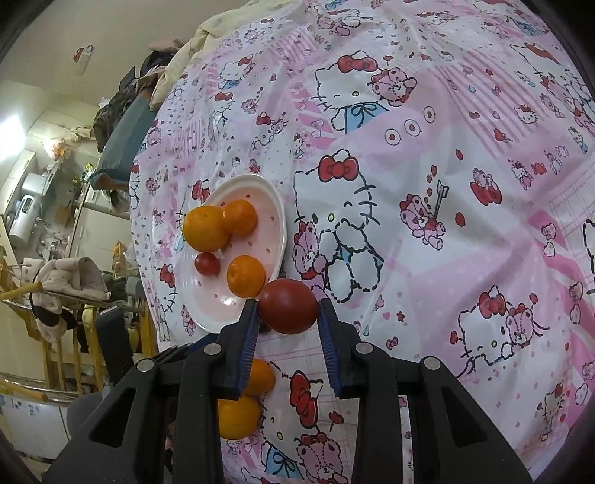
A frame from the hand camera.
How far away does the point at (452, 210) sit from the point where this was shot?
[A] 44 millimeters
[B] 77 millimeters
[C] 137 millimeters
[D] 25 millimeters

[C]

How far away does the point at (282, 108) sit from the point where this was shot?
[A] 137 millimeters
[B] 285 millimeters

[B]

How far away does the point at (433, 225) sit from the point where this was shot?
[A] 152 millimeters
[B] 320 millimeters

[A]

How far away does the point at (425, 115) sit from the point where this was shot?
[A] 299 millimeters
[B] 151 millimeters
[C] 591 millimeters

[B]

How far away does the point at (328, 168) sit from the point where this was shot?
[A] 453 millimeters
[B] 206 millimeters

[B]

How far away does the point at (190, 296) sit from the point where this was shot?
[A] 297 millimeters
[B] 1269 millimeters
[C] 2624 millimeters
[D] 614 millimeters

[A]

